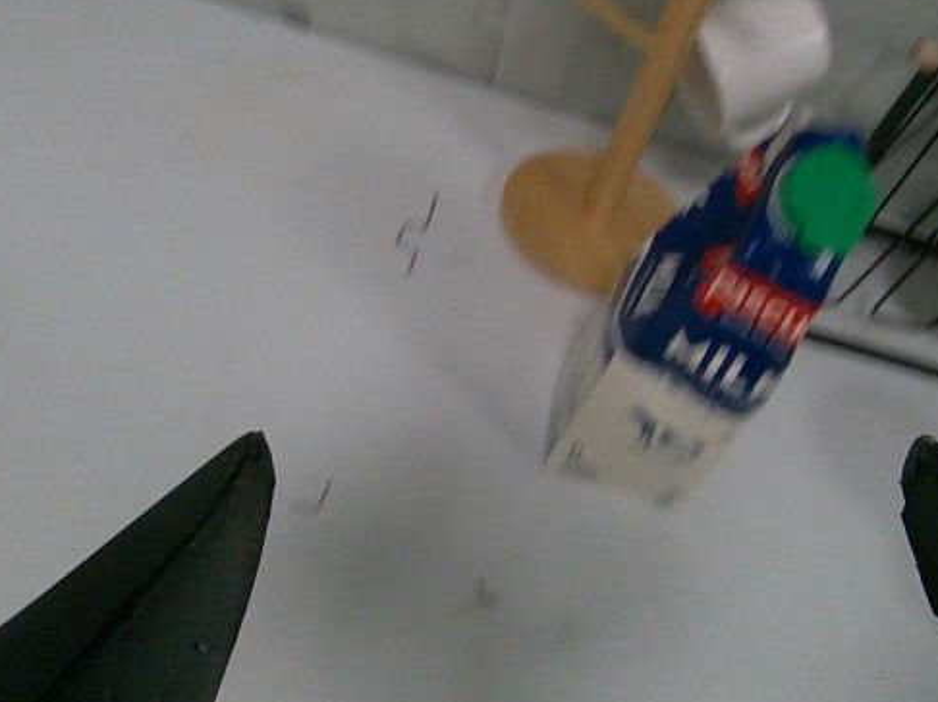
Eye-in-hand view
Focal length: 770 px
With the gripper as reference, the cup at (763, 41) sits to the right.
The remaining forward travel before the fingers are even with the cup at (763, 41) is 33.2 cm.
